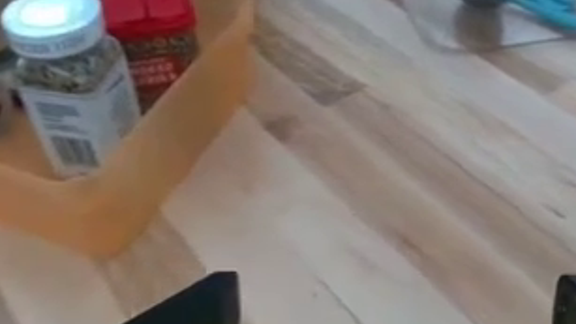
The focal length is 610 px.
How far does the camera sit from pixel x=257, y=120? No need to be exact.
41 cm
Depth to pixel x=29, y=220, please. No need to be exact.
33 cm
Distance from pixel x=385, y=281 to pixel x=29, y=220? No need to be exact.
19 cm
